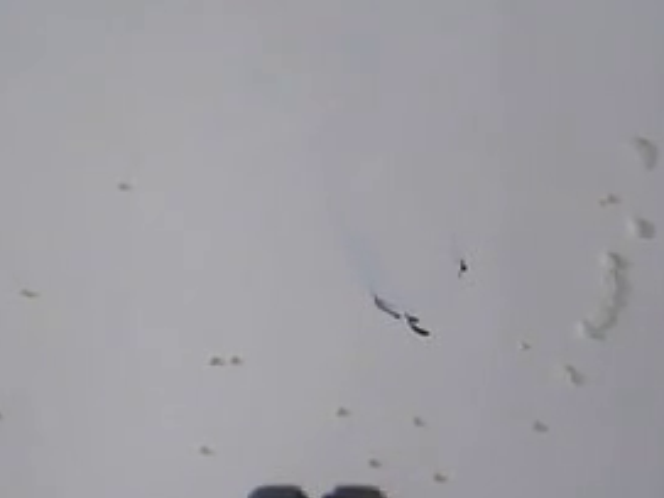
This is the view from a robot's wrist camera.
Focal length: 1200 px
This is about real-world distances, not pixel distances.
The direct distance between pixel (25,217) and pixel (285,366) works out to 7 centimetres.
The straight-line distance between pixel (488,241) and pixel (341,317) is 4 centimetres.
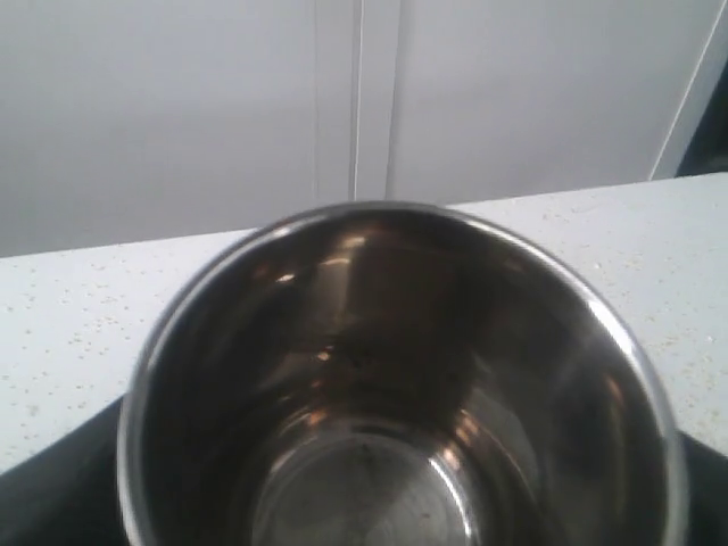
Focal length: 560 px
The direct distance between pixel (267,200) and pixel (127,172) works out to 22 centimetres.
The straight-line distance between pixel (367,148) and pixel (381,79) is 12 centimetres.
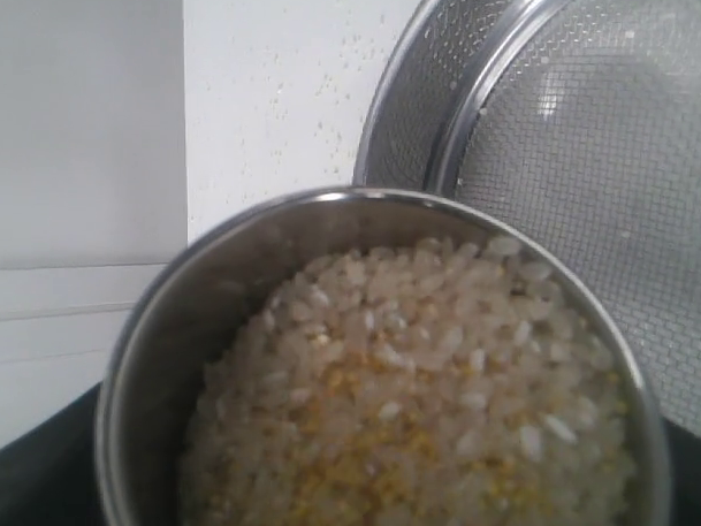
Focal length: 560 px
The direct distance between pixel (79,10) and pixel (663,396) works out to 91 centimetres.
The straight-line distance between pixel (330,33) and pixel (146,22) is 70 centimetres.
